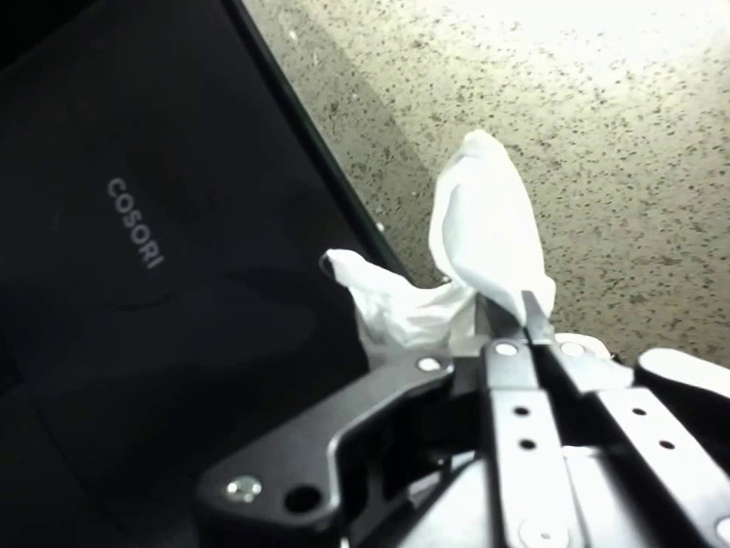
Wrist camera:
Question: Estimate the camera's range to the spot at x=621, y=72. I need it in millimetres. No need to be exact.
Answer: 411

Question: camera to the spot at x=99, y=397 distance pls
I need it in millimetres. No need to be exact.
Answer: 199

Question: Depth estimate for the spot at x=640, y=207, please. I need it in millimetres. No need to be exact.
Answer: 401

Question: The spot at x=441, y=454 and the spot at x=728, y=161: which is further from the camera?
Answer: spot at x=728, y=161

